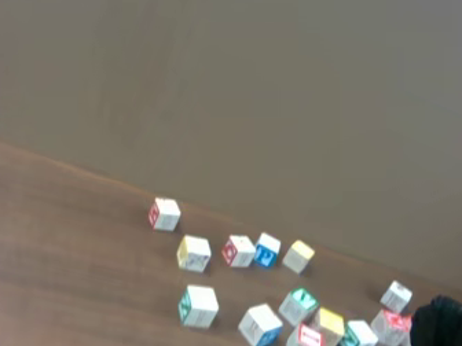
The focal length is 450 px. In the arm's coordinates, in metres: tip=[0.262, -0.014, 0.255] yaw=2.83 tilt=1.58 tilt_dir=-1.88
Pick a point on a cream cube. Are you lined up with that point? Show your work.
Cream cube: at (200, 306)
Going straight down, the gripper lands: below the image
Error right in the image ≈ 0.088 m
Error up in the image ≈ 0.274 m
Image right, in the arm's axes = (cos(yaw), sin(yaw)) = (cos(2.83), sin(2.83)) = (-0.952, 0.307)
Image up, in the arm's axes = (-sin(yaw), cos(yaw)) = (-0.307, -0.952)
Move = error right × image right + error up × image up = 0.088 × (-0.952, 0.307) + 0.274 × (-0.307, -0.952) = (-0.168, -0.234) m
Target = tip + move = (0.262, -0.014) + (-0.168, -0.234) = (0.094, -0.248) m
Distance to move = √((-0.168)² + (-0.234)²) = 0.288 m
Lined up (within 0.02 m)? 0.288 ≥ 0.02, so no
